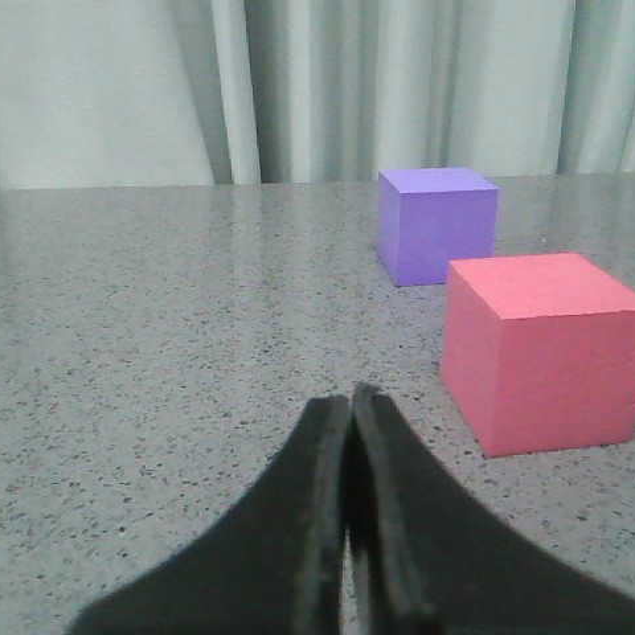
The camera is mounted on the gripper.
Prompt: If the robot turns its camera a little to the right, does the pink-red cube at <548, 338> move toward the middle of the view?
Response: yes

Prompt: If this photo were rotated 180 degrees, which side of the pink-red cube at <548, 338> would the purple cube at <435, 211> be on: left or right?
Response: right

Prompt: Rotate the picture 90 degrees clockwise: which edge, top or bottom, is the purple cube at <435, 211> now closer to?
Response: bottom

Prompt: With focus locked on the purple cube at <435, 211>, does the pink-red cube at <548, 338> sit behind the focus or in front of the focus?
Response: in front of the focus

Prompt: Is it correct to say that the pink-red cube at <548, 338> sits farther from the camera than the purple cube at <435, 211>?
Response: no

